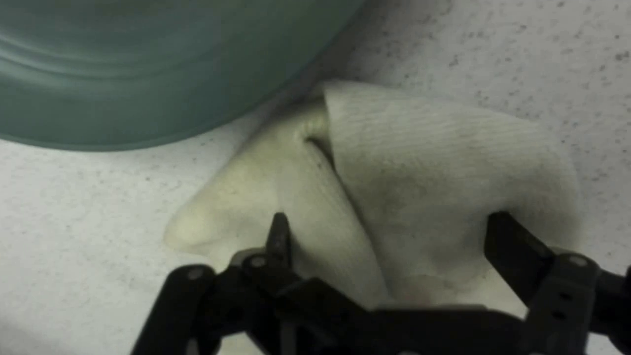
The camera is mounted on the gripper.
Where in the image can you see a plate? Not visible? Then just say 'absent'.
(x=147, y=98)
